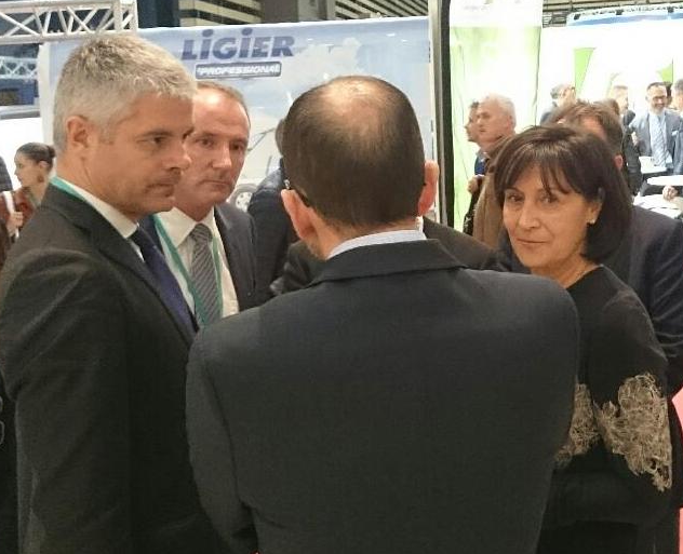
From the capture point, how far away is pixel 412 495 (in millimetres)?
947

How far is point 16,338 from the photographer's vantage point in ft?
3.77

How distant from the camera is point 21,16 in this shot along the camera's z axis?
11.9 m

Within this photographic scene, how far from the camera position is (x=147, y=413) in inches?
50.0

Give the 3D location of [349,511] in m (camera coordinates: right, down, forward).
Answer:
(0.01, 0.26, 0.94)

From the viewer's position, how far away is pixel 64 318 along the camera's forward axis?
114 cm

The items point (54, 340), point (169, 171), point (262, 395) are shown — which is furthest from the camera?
point (169, 171)

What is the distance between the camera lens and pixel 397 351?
914 millimetres

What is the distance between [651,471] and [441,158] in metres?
3.98

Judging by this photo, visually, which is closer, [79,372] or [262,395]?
[262,395]

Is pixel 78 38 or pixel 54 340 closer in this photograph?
pixel 54 340

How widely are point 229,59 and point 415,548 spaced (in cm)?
483

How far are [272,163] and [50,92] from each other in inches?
57.5

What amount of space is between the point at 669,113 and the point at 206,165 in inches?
265

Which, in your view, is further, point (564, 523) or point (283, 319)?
point (564, 523)

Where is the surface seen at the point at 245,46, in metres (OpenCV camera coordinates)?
(-0.61, -1.47, 5.40)

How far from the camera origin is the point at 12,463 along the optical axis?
1.67 metres

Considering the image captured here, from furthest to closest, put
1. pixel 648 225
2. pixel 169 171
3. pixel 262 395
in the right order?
pixel 648 225 > pixel 169 171 > pixel 262 395

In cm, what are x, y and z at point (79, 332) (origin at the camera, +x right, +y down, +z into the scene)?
(-35, 7, 115)

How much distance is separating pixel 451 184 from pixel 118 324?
418cm

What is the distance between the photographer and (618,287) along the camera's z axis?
4.57 feet

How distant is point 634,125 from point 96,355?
25.1 feet

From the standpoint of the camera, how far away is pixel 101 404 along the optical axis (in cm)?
117
